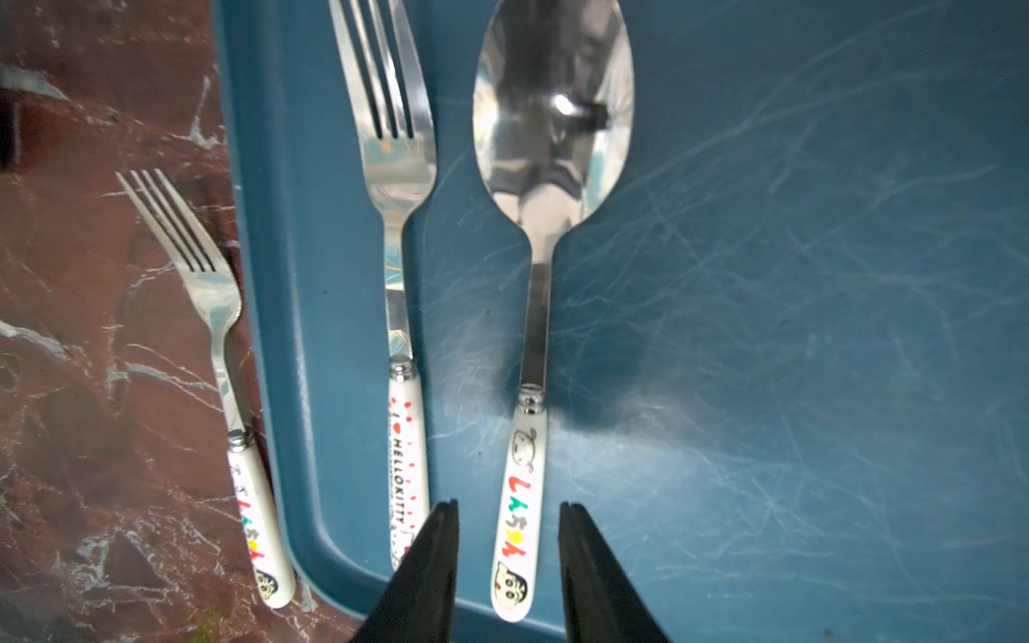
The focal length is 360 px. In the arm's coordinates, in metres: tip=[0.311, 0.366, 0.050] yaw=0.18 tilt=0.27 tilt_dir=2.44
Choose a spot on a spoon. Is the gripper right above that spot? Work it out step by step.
Spoon: pixel (552, 103)
Spot straight below the gripper: (519, 475)
Error right in the image ≈ 0.007 m
Error up in the image ≈ 0.095 m
Image right, in the arm's axes = (cos(yaw), sin(yaw)) = (cos(0.18), sin(0.18)) = (0.984, 0.179)
Image up, in the arm's axes = (-sin(yaw), cos(yaw)) = (-0.179, 0.984)
Move = error right * image right + error up * image up = 0.007 * (0.984, 0.179) + 0.095 * (-0.179, 0.984) = (-0.010, 0.095) m
New position = tip + move = (0.311, 0.366) + (-0.010, 0.095) = (0.301, 0.461) m
Length of the move = sqrt((-0.010)^2 + 0.095^2) = 0.096 m
Lined up (within 0.02 m)? 0.096 >= 0.02, so no
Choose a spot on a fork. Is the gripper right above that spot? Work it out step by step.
Fork: pixel (205, 273)
Spot straight below the gripper: (519, 475)
Error right in the image ≈ -0.119 m
Error up in the image ≈ 0.053 m
Image right, in the arm's axes = (cos(yaw), sin(yaw)) = (cos(0.18), sin(0.18)) = (0.984, 0.179)
Image up, in the arm's axes = (-sin(yaw), cos(yaw)) = (-0.179, 0.984)
Move = error right * image right + error up * image up = -0.119 * (0.984, 0.179) + 0.053 * (-0.179, 0.984) = (-0.127, 0.031) m
New position = tip + move = (0.311, 0.366) + (-0.127, 0.031) = (0.184, 0.397) m
Length of the move = sqrt((-0.127)^2 + 0.031^2) = 0.131 m
Lined up (within 0.02 m)? 0.131 >= 0.02, so no
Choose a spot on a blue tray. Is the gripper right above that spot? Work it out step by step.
Blue tray: pixel (788, 380)
Spot straight below the gripper: (519, 475)
Error right in the image ≈ 0.074 m
Error up in the image ≈ 0.032 m
Image right, in the arm's axes = (cos(yaw), sin(yaw)) = (cos(0.18), sin(0.18)) = (0.984, 0.179)
Image up, in the arm's axes = (-sin(yaw), cos(yaw)) = (-0.179, 0.984)
Move = error right * image right + error up * image up = 0.074 * (0.984, 0.179) + 0.032 * (-0.179, 0.984) = (0.067, 0.045) m
New position = tip + move = (0.311, 0.366) + (0.067, 0.045) = (0.378, 0.411) m
Length of the move = sqrt(0.067^2 + 0.045^2) = 0.081 m
Lined up (within 0.02 m)? 0.081 >= 0.02, so no
